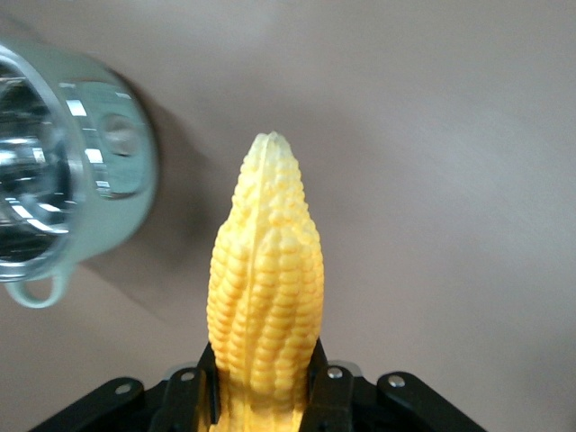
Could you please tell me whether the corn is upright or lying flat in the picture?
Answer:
The corn is upright in the picture, with its tip pointing up.
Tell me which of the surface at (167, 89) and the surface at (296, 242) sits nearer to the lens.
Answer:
surface at (296, 242)
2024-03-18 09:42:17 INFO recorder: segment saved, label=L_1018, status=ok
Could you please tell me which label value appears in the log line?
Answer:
L_1018
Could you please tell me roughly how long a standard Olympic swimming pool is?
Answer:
50 metres
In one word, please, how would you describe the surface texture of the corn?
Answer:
Bumpy
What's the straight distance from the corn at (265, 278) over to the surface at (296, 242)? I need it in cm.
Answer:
1.5
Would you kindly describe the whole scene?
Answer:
A yellow ear of corn stands between the black jaws of a gripper in front of a plain greyish surface. To the left is part of a pale green, rounded object with a shiny, clear front and a small loop on its edge.
